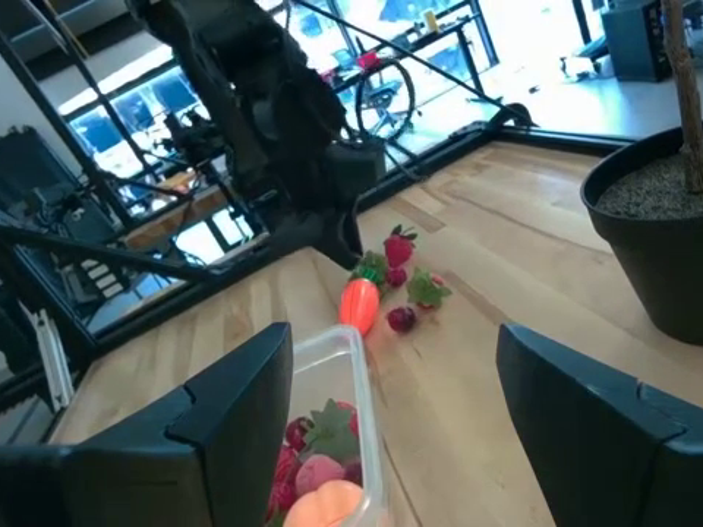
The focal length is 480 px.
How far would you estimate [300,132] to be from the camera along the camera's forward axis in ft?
1.355

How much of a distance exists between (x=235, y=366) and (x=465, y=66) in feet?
13.373

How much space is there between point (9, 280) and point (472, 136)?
713 mm

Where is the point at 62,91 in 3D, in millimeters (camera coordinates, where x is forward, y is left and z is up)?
(3147, 1891, 1126)

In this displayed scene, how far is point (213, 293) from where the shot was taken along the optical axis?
0.747 m

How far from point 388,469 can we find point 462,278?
0.685 feet

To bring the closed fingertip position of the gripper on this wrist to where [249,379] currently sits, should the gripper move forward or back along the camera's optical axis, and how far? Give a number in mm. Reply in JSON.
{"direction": "back", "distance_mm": 33}

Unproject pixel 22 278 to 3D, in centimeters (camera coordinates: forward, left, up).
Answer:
(66.6, 45.4, -2.1)

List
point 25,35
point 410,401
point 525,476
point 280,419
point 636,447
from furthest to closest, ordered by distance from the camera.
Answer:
point 25,35
point 410,401
point 525,476
point 280,419
point 636,447

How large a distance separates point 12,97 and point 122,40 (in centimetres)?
78.9

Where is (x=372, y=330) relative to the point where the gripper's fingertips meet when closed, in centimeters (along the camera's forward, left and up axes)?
(34.0, -0.7, -4.4)

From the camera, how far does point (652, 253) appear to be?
242 millimetres

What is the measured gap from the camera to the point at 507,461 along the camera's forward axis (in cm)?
26.5

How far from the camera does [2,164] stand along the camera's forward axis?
9.671 ft

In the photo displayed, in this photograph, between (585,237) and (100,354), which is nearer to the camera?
(585,237)

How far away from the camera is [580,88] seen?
3448mm

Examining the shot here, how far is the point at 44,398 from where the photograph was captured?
2.319 feet

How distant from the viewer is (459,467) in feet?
0.906

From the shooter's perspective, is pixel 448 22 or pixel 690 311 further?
pixel 448 22

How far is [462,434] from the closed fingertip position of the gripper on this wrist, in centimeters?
21.4

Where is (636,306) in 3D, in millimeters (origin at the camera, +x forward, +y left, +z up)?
(319, -194, -29)

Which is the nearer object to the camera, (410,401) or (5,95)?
(410,401)

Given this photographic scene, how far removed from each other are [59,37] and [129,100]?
539 mm

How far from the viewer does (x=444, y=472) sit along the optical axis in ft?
0.913

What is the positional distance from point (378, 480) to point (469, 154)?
2.052 ft

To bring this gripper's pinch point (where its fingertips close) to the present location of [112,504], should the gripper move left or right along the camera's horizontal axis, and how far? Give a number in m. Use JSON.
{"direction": "left", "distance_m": 0.033}

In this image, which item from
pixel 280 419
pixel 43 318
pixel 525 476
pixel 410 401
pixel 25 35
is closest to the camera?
pixel 280 419
